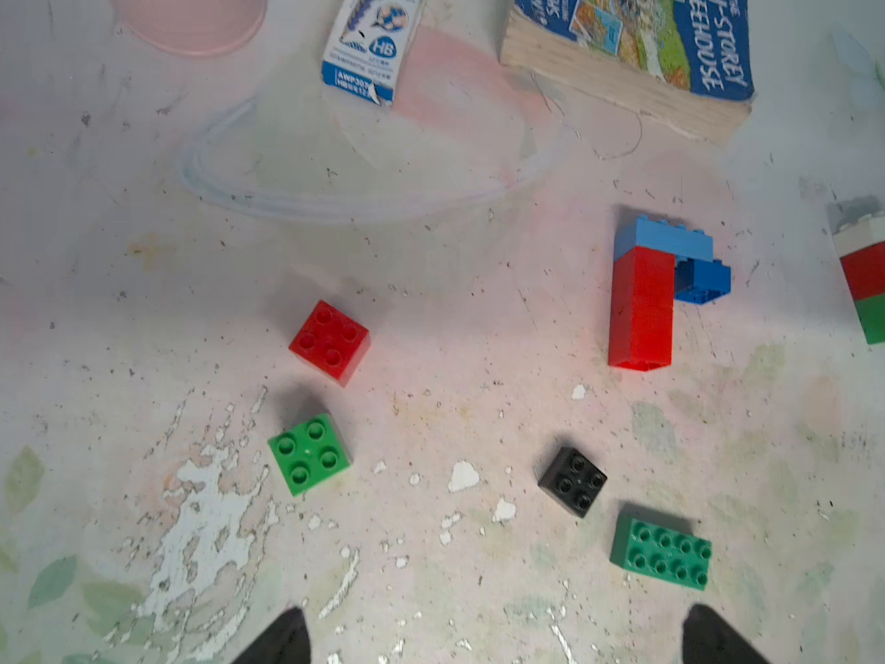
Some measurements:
- Listing them right to left as the camera sees them, which should I name first, the green square at 309,453 or the black square brick at 573,479?
- The black square brick.
- If one person said the red square at 329,341 is left of the black square brick at 573,479 and another said the black square brick at 573,479 is left of the red square at 329,341, which claim would be right, the first claim or the second claim?
- The first claim.
- Is there more horizontal room between the green square at 309,453 and the left edge of the photo than between it and the right edge?
- No.
- If the gripper slid straight sideways into the red square at 329,341, which side of the red square at 329,341, as the camera sees it, would not take the hit, left or right?
- Left.
